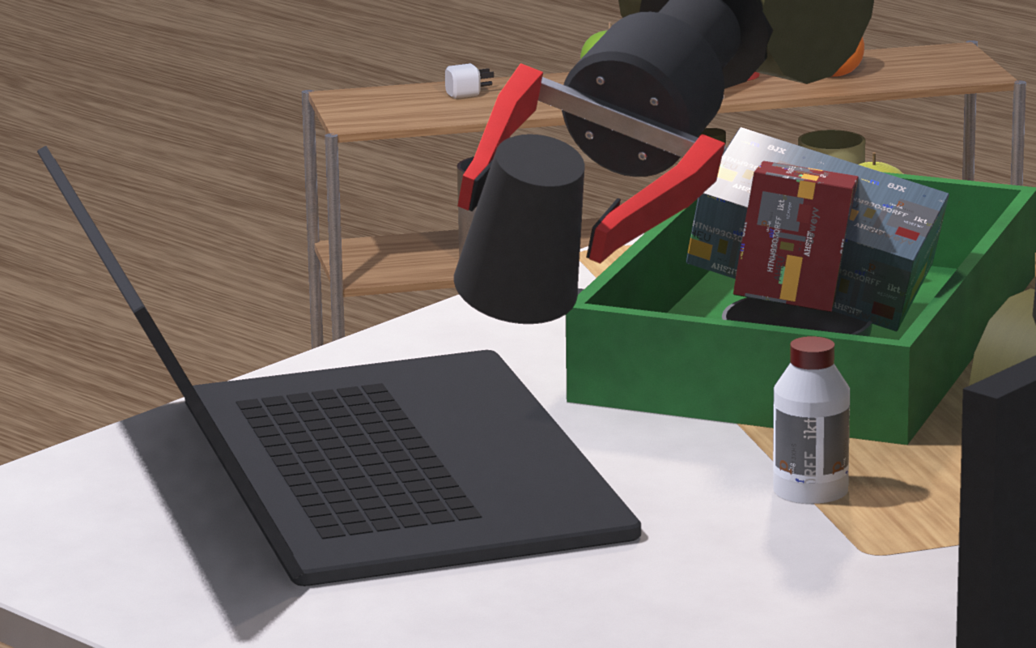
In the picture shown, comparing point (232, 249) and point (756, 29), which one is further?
point (232, 249)

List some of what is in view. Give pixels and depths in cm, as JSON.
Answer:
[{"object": "laptop", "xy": [391, 458], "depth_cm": 257.0}, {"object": "bottle", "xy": [811, 425], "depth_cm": 249.3}]

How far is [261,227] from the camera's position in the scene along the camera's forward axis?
19.670 ft

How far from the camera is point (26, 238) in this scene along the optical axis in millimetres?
5962

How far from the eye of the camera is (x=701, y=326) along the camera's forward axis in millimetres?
2637

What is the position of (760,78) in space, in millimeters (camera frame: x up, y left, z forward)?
(257, -254, 3829)

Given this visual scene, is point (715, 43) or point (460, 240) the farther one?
point (460, 240)

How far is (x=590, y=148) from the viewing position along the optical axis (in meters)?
2.119

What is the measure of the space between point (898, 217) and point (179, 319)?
2.993 meters

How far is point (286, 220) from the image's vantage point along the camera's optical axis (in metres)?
6.025

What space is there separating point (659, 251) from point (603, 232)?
845 millimetres

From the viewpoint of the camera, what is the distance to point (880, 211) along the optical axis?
2709 millimetres

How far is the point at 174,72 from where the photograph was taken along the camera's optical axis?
6852 millimetres

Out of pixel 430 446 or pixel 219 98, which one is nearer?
pixel 430 446

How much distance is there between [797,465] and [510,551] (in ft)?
0.712

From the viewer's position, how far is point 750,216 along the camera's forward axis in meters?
2.664

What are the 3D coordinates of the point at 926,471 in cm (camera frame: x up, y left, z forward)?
(-10.3, -28.6, 256.4)

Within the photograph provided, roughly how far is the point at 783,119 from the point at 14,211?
138.9 centimetres
